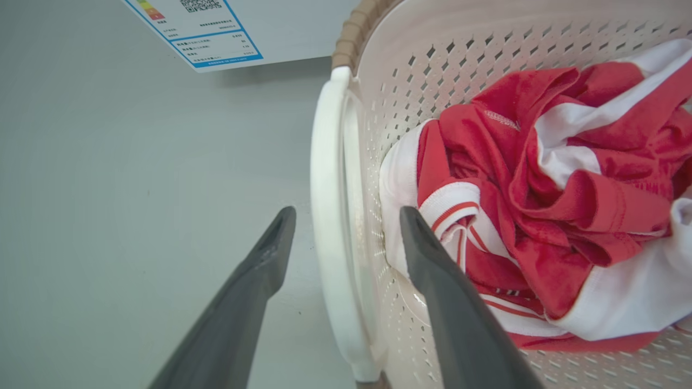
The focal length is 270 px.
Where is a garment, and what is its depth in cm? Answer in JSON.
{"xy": [546, 161], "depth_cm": 16.7}
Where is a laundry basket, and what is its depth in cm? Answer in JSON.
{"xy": [426, 50], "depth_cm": 15.9}
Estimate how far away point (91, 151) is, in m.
0.27
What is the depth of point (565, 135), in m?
0.17
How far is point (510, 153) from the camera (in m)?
0.18
